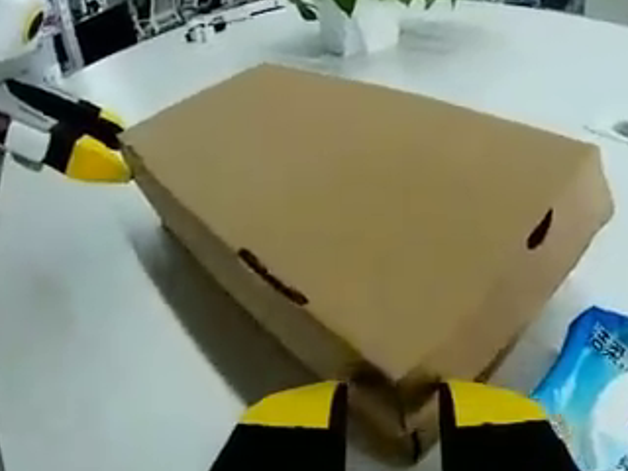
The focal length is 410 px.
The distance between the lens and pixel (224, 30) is 1.096 metres.
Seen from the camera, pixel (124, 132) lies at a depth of 0.293 metres.
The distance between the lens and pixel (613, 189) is 0.264 metres.
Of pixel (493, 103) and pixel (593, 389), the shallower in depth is pixel (593, 389).
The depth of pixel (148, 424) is 0.204 metres.
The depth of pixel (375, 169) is 0.176 metres.
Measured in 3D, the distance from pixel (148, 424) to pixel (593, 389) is 0.222 metres.
